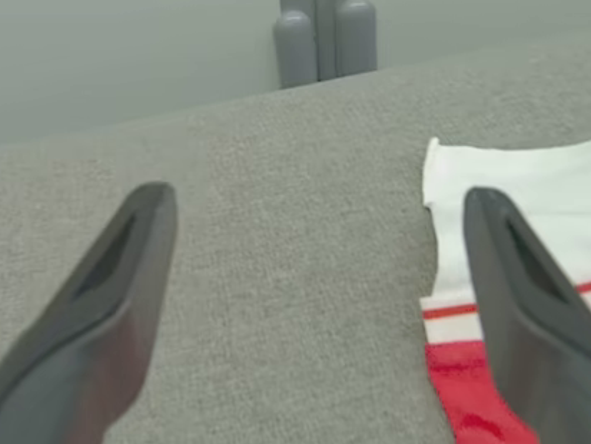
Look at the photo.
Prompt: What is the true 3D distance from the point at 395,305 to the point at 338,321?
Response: around 24 mm

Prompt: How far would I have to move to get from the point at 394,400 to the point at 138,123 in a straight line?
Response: around 220 mm

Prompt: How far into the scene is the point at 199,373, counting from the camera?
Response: around 268 mm

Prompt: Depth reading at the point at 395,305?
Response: around 281 mm

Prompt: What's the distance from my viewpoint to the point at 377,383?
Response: around 260 mm

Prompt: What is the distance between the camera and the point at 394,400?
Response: around 255 mm

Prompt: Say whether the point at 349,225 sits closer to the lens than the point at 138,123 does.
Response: yes

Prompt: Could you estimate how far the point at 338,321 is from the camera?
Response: around 278 mm

